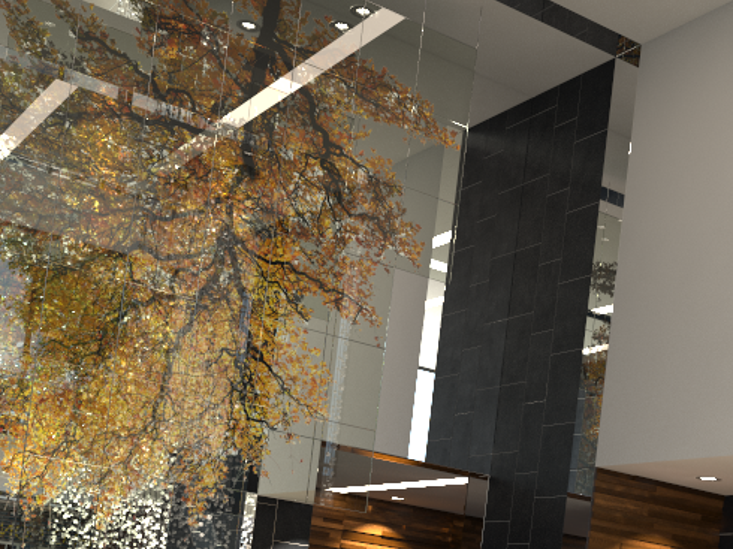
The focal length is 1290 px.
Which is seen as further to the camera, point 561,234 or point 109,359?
point 561,234

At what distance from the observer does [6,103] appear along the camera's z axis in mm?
8127

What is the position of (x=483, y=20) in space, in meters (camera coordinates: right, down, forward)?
(0.88, -1.79, 10.12)

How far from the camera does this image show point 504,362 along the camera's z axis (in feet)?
34.7

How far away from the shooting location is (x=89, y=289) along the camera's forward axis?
8134mm

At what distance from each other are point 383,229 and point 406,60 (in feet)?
3.89

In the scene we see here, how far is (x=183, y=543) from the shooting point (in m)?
8.08

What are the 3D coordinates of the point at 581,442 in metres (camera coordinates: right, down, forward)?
(1.56, 1.19, 9.43)

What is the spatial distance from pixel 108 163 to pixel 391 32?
2288 mm

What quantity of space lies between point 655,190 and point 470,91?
58.7 inches

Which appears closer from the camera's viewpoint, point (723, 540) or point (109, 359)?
point (109, 359)

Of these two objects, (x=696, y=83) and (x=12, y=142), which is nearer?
(x=12, y=142)

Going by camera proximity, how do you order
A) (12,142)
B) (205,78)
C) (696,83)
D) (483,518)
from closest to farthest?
(12,142) < (205,78) < (696,83) < (483,518)

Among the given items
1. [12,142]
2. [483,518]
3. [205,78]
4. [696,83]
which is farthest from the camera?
[483,518]

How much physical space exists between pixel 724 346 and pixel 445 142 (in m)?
2.51

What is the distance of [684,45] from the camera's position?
31.5 ft

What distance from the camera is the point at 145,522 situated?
26.2ft

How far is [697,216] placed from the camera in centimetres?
895

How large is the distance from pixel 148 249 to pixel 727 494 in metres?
4.63

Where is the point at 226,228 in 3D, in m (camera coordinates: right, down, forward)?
(-0.87, -0.26, 8.64)

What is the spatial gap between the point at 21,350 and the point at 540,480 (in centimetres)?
393

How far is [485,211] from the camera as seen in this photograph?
10.8m

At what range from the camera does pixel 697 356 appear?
337 inches
